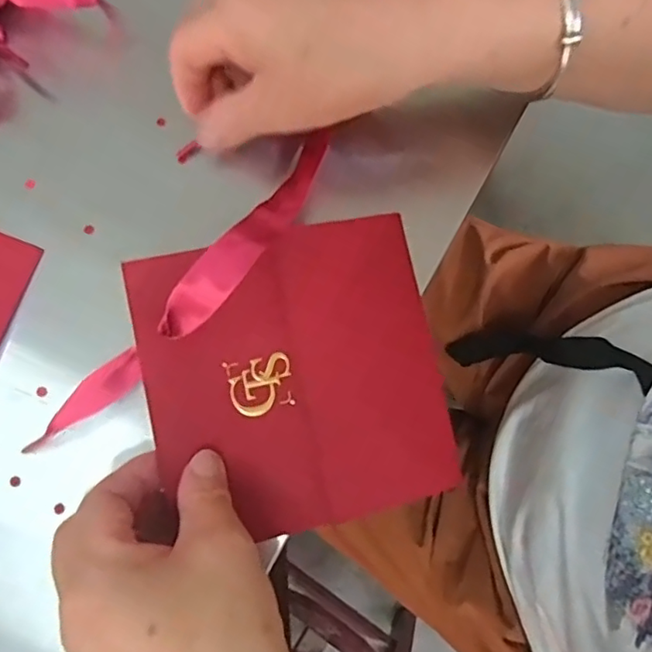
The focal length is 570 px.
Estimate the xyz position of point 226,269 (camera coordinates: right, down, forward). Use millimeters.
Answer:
(-46, -26, 259)

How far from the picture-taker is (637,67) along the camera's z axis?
0.816ft

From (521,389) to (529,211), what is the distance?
0.918 meters

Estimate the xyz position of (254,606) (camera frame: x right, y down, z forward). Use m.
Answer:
(-0.025, 0.097, 0.195)

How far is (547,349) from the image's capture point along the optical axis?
398 millimetres

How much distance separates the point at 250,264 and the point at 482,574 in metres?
0.292

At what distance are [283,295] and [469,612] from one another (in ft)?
0.918

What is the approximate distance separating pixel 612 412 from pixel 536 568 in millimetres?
112

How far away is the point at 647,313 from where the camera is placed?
1.322 ft

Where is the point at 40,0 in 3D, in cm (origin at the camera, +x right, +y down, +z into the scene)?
(-14.4, -16.4, 28.5)

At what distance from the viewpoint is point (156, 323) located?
10.31 inches

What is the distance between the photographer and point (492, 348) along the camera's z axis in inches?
18.02

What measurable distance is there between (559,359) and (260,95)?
0.869ft

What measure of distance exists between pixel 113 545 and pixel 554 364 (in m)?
0.310

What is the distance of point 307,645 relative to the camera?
796 mm

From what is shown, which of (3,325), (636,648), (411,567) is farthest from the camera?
(411,567)

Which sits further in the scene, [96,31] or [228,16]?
[96,31]

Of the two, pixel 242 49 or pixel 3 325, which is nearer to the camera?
pixel 242 49

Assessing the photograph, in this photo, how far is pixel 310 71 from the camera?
23.7cm

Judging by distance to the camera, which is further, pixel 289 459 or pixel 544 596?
pixel 544 596

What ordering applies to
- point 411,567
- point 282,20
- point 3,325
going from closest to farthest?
point 282,20 < point 3,325 < point 411,567

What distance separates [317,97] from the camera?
0.246 m

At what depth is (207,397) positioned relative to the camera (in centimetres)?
26.5
